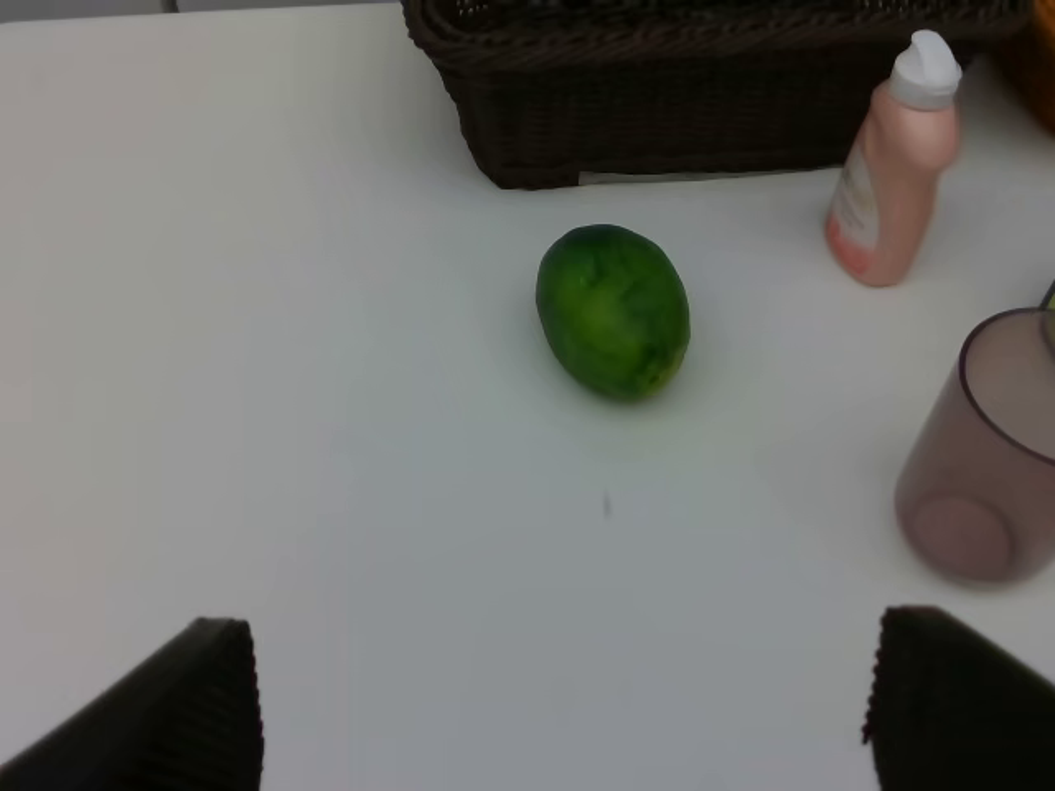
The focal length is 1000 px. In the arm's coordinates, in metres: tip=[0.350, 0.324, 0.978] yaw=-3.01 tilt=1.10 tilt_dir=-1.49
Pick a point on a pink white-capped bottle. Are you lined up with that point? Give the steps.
Pink white-capped bottle: at (890, 173)
Going straight down, the gripper lands: below the picture
Gap right in the picture ≈ 0.169 m
Gap up in the picture ≈ 0.302 m
Picture right, in the arm's axes = (cos(yaw), sin(yaw)) = (cos(-3.01), sin(-3.01)) = (-0.991, -0.131)
Picture up, in the arm's axes = (-sin(yaw), cos(yaw)) = (0.131, -0.991)
Move = gap right × picture right + gap up × picture up = 0.169 × (-0.991, -0.131) + 0.302 × (0.131, -0.991) = (-0.128, -0.321) m
Target = tip + move = (0.350, 0.324) + (-0.128, -0.321) = (0.222, 0.003) m
Length of the move = √((-0.128)² + (-0.321)²) = 0.346 m
Lined up (within 0.02 m)? 0.346 ≥ 0.02, so no
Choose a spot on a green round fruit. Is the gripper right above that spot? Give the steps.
Green round fruit: at (610, 312)
Going straight down, the gripper lands: below the picture
Gap right in the picture ≈ 0.046 m
Gap up in the picture ≈ 0.242 m
Picture right, in the arm's axes = (cos(yaw), sin(yaw)) = (cos(-3.01), sin(-3.01)) = (-0.991, -0.131)
Picture up, in the arm's axes = (-sin(yaw), cos(yaw)) = (0.131, -0.991)
Move = gap right × picture right + gap up × picture up = 0.046 × (-0.991, -0.131) + 0.242 × (0.131, -0.991) = (-0.014, -0.246) m
Target = tip + move = (0.350, 0.324) + (-0.014, -0.246) = (0.336, 0.078) m
Length of the move = √((-0.014)² + (-0.246)²) = 0.246 m
Lined up (within 0.02 m)? 0.246 ≥ 0.02, so no
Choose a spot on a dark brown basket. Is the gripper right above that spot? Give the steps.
Dark brown basket: at (709, 99)
Going straight down, the gripper lands: below the picture
Gap right in the picture ≈ 0.098 m
Gap up in the picture ≈ 0.367 m
Picture right, in the arm's axes = (cos(yaw), sin(yaw)) = (cos(-3.01), sin(-3.01)) = (-0.991, -0.131)
Picture up, in the arm's axes = (-sin(yaw), cos(yaw)) = (0.131, -0.991)
Move = gap right × picture right + gap up × picture up = 0.098 × (-0.991, -0.131) + 0.367 × (0.131, -0.991) = (-0.049, -0.377) m
Target = tip + move = (0.350, 0.324) + (-0.049, -0.377) = (0.301, -0.053) m
Length of the move = √((-0.049)² + (-0.377)²) = 0.380 m
Lined up (within 0.02 m)? 0.380 ≥ 0.02, so no
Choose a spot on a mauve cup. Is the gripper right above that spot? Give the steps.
Mauve cup: at (989, 454)
Going straight down, the gripper lands: below the picture
Gap right in the picture ≈ 0.161 m
Gap up in the picture ≈ 0.143 m
Picture right, in the arm's axes = (cos(yaw), sin(yaw)) = (cos(-3.01), sin(-3.01)) = (-0.991, -0.131)
Picture up, in the arm's axes = (-sin(yaw), cos(yaw)) = (0.131, -0.991)
Move = gap right × picture right + gap up × picture up = 0.161 × (-0.991, -0.131) + 0.143 × (0.131, -0.991) = (-0.141, -0.163) m
Target = tip + move = (0.350, 0.324) + (-0.141, -0.163) = (0.209, 0.161) m
Length of the move = √((-0.141)² + (-0.163)²) = 0.216 m
Lined up (within 0.02 m)? 0.216 ≥ 0.02, so no
